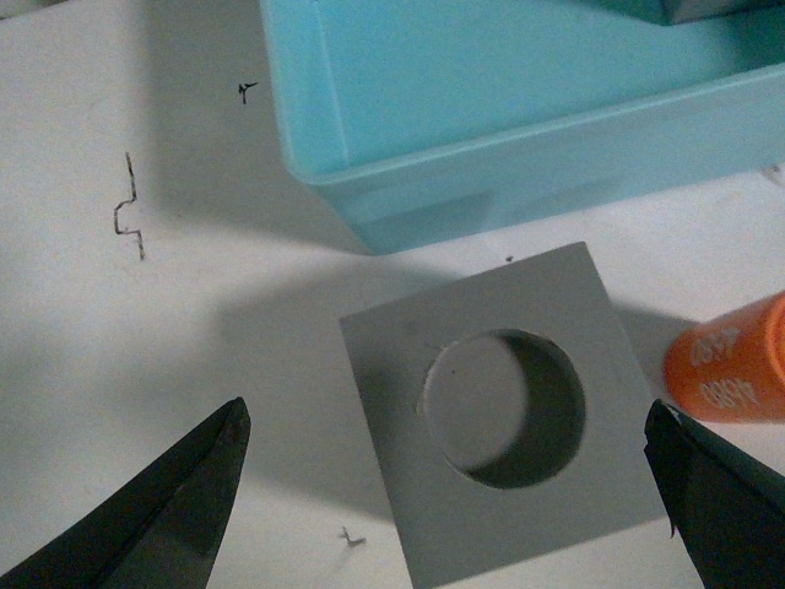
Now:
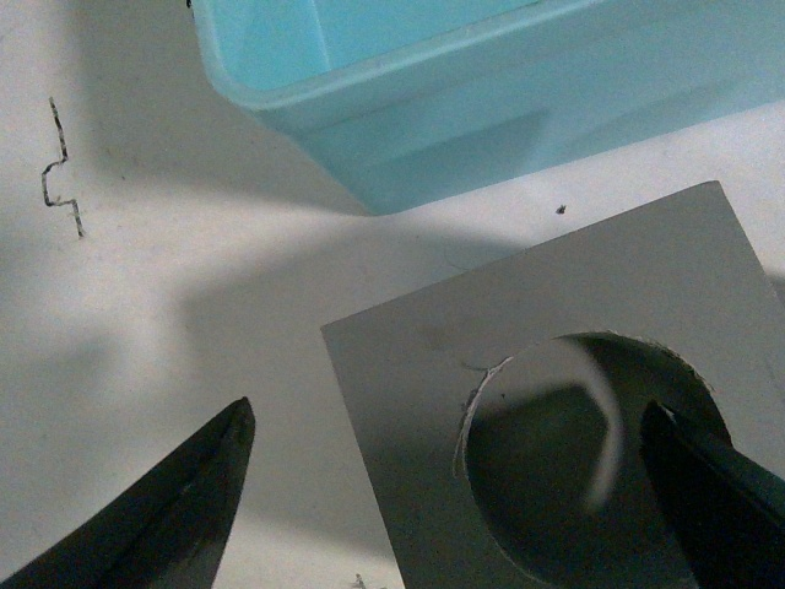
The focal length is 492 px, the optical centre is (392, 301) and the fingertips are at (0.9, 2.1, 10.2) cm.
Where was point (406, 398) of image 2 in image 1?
[389, 363]
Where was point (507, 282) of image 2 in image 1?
[457, 296]
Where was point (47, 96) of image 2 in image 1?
[124, 151]
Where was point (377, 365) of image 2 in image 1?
[372, 342]
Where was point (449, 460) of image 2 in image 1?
[415, 403]
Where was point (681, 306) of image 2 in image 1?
[560, 314]
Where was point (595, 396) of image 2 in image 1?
[510, 372]
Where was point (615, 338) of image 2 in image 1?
[521, 334]
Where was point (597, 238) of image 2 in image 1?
[511, 272]
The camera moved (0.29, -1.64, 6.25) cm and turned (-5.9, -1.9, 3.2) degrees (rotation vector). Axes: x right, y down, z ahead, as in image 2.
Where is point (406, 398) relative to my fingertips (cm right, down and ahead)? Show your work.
In image 1: (389, 363)
Lens distortion: small
Corrected for the turn = (389, 363) rotated by (5.9, 1.9, -3.2) degrees = (407, 312)
Parallax in y = 312 - 398 = -86 px
Pixels from centre = 312 - 301 = 11 px
Depth = (focal length * move down - pixels from centre * move ahead) / parallax = (492 * (-1.64) - 11 * 6.25) / (-86) = (-806.88 - 68.75) / (-86) = -875.63 / (-86) = 10.2 cm
Right of the camera = (x - centre x) * depth / focal length = (406 - 392) * 10.2 / 492 = 0.3 cm
Down from the camera = (y - centre y) * depth / focal length = (398 - 301) * 10.2 / 492 = 2.0 cm
Offset = (right, down, depth) - fingertips = (0.3, 2.0, 10.2) - (0.9, 2.1, 10.2) = (-0.6, -0.1, 0.0) cm
Would closing now pinch that exact spot? yes
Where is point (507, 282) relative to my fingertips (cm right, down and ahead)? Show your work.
In image 1: (457, 296)
Lens distortion: small
Corrected for the turn = (457, 296) rotated by (5.9, 1.9, -3.2) degrees = (472, 241)
Parallax in y = 241 - 282 = -41 px
Pixels from centre = 241 - 301 = -60 px
Depth = (focal length * move down - pixels from centre * move ahead) / parallax = (492 * (-1.64) - (-60) * 6.25) / (-41) = (-806.88 - (-375)) / (-41) = -431.88 / (-41) = 10.5 cm
Right of the camera = (x - centre x) * depth / focal length = (507 - 392) * 10.5 / 492 = 2.5 cm
Down from the camera = (y - centre y) * depth / focal length = (282 - 301) * 10.5 / 492 = -0.4 cm
Offset = (right, down, depth) - fingertips = (2.5, -0.4, 10.5) - (0.9, 2.1, 10.2) = (1.6, -2.5, 0.3) cm
Would closing now pinch that exact spot? no
